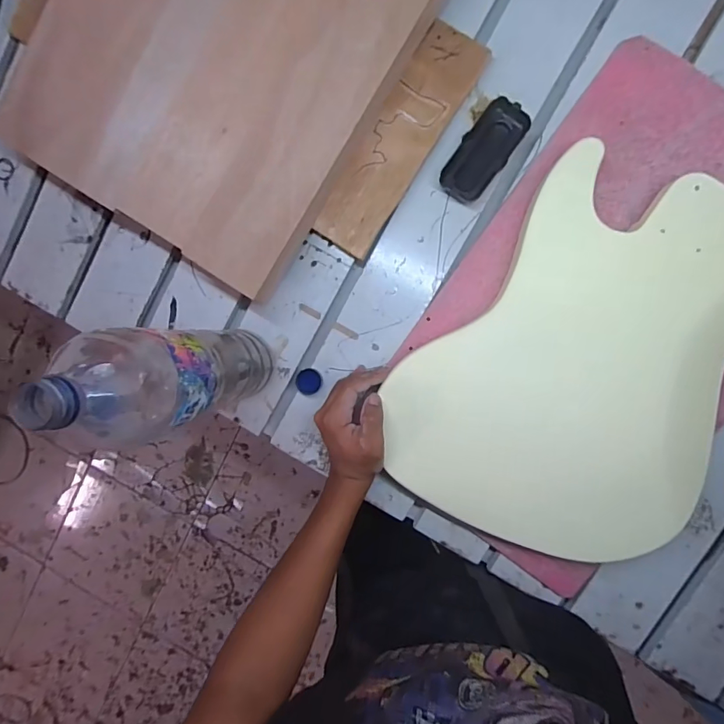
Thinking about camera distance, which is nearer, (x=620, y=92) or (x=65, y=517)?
(x=620, y=92)

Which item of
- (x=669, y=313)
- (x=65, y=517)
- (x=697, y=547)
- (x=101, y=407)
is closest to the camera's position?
(x=101, y=407)

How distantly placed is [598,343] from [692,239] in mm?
129

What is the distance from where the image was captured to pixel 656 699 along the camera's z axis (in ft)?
4.278

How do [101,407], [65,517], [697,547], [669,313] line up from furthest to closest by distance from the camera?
[65,517]
[697,547]
[669,313]
[101,407]

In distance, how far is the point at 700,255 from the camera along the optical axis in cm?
44.4

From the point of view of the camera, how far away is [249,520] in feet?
4.663

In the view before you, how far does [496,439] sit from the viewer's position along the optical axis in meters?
0.512

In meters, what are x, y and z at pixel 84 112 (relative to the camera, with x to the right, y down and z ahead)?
(-0.301, -0.270, 0.490)

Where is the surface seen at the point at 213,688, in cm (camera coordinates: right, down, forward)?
(-12.3, 27.0, 37.4)

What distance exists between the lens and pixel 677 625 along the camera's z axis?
52.8cm

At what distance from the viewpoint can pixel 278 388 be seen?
56.3 centimetres

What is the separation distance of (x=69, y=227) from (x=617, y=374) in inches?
26.64

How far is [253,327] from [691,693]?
0.688m

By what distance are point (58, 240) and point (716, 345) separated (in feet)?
2.527

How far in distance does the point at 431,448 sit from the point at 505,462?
0.085 meters

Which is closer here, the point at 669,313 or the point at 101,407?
the point at 101,407

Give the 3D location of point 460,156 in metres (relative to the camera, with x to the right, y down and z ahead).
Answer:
(0.109, -0.228, 0.501)

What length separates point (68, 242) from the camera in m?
0.578

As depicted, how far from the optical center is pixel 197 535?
1432 mm

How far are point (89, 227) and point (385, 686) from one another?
23.92 inches

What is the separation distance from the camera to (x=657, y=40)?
1.619 ft
